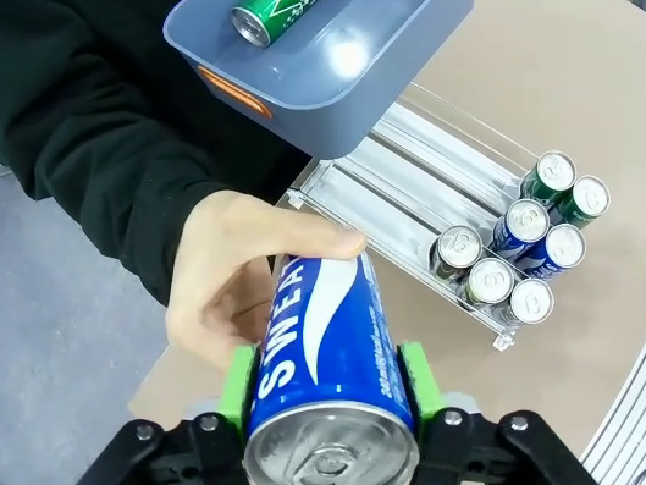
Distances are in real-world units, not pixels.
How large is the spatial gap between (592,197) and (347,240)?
411mm

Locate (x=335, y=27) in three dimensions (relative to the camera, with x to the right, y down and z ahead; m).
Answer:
(0.012, -0.222, 0.417)

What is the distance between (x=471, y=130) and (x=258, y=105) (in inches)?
17.09

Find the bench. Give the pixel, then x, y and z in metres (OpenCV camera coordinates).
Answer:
(573, 69), at (0.443, -0.305, 0.646)

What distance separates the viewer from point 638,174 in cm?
58.7

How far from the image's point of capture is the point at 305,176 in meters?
0.666

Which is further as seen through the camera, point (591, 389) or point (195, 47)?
point (591, 389)

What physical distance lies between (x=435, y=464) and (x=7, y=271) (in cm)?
229.3

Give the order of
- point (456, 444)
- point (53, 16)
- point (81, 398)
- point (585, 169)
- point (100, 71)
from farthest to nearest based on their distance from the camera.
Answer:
point (81, 398) > point (585, 169) > point (100, 71) > point (53, 16) > point (456, 444)

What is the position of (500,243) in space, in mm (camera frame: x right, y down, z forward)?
(221, 3, 519)

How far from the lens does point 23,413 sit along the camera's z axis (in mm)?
1559

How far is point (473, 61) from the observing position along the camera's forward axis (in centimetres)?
67.7

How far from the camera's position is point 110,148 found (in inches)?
13.96

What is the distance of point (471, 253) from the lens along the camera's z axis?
0.484m

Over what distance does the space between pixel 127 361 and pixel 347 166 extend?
1.341 meters

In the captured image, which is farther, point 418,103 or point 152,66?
point 418,103

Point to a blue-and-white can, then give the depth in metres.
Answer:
(325, 324), 0.135 metres

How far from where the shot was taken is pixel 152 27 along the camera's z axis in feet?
1.425

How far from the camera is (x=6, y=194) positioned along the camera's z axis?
187.8cm
